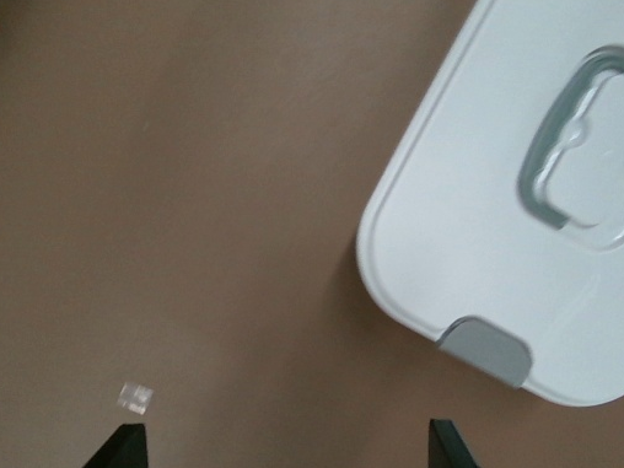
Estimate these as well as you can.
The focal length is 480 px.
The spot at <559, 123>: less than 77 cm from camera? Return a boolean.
true

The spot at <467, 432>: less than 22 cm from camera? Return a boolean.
false

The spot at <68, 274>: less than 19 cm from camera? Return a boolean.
false

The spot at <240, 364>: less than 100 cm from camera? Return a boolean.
true

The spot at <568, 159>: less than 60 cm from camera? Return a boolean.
true

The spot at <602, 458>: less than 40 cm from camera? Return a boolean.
false

